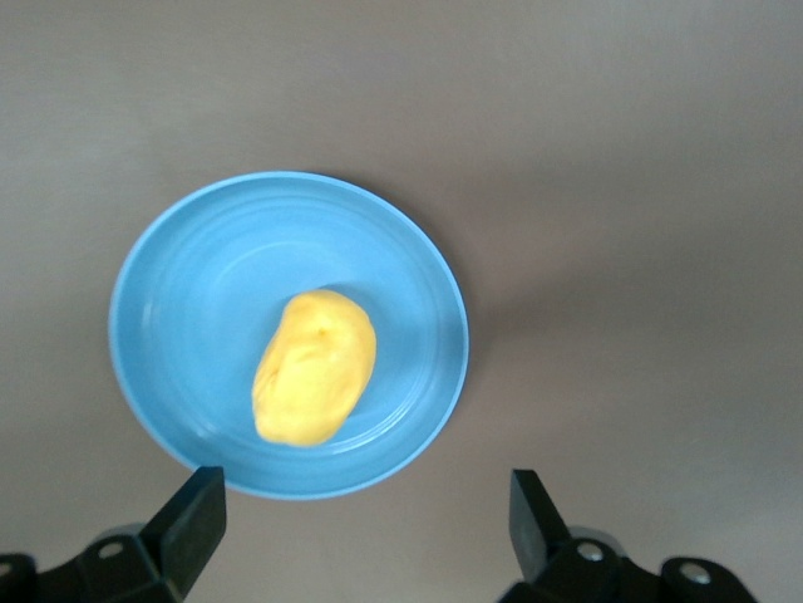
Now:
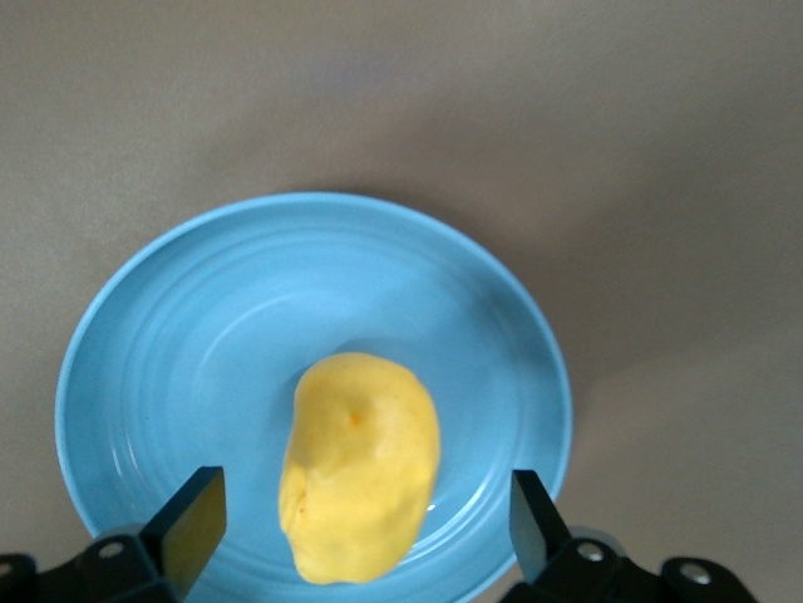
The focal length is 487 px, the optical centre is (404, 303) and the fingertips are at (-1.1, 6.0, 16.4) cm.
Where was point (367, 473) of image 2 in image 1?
[321, 367]
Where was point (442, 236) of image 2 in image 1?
[410, 230]
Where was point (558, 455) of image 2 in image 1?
[450, 402]
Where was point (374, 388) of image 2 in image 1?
[340, 316]
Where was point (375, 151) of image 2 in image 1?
[381, 160]
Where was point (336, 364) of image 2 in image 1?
[318, 295]
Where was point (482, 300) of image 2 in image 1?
[428, 284]
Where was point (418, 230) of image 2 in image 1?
[396, 222]
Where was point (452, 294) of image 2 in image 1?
[409, 272]
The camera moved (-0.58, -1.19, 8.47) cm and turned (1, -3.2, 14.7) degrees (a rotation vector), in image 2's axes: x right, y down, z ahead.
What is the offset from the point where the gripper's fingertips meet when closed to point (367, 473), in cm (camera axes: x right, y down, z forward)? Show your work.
Match in image 1: (321, 367)
Lens distortion: small
Corrected for the turn = (321, 367) rotated by (-1, 3.2, -14.7) degrees = (368, 391)
Shift in y = 391 - 473 = -82 px
Pixels from centre = 391 - 303 = 88 px
Depth = (focal length × move down - pixels from centre × move ahead) / shift = (487 × (-1.19) - 88 × 8.47) / (-82) = (-579.53 - 745.36) / (-82) = -1324.89 / (-82) = 16.2 cm
Right of the camera = (x - centre x) × depth / focal length = (367 - 404) × 16.2 / 487 = -1.2 cm
Down from the camera = (y - centre y) × depth / focal length = (473 - 303) × 16.2 / 487 = 5.7 cm
Offset = (right, down, depth) - fingertips = (-1.2, 5.7, 16.2) - (-1.1, 6.0, 16.4) = (-0.1, -0.3, -0.2) cm
Would the fingertips close on that exact spot? yes
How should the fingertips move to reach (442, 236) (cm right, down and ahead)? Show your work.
Match in image 1: (410, 230)
Lens distortion: small
Corrected for the turn = (410, 230) rotated by (-1, 3.2, -14.7) degrees = (419, 236)
Shift in x = 419 - 442 = -23 px
Pixels from centre = 419 - 404 = 15 px
Depth = (focal length × move right - pixels from centre × move ahead) / shift = (487 × (-0.58) - 15 × 8.47) / (-23) = (-282.46 - 127.05) / (-23) = -409.51 / (-23) = 17.8 cm
Right of the camera = (x - centre x) × depth / focal length = (442 - 404) × 17.8 / 487 = 1.4 cm
Down from the camera = (y - centre y) × depth / focal length = (236 - 303) × 17.8 / 487 = -2.4 cm
Offset = (right, down, depth) - fingertips = (1.4, -2.4, 17.8) - (-1.1, 6.0, 16.4) = (2.5, -8.4, 1.4) cm
Would the fingertips close on that exact spot? no
